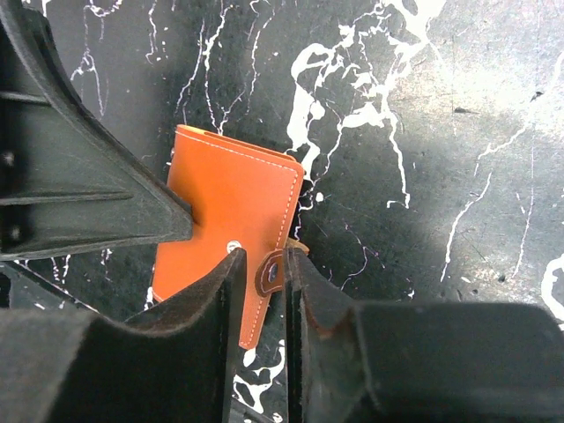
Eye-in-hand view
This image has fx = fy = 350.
How far are the tips of the gripper jaws from the wallet in inches?
1.6
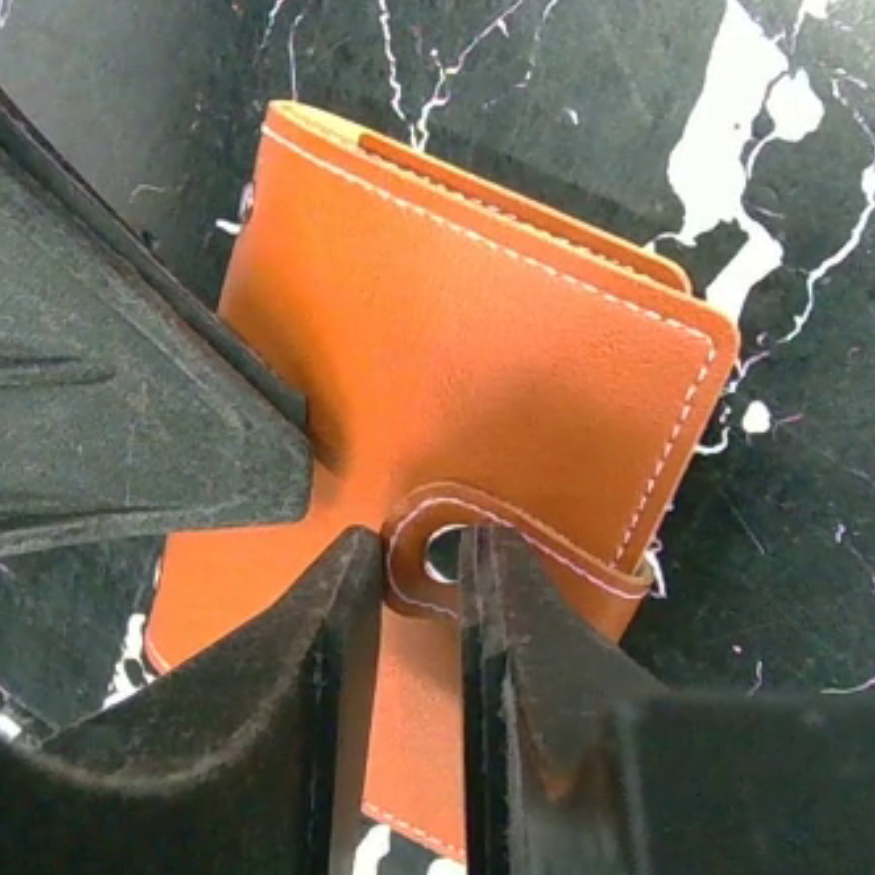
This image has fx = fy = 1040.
How far are the tips of the gripper jaws from the wallet in inches?
1.1
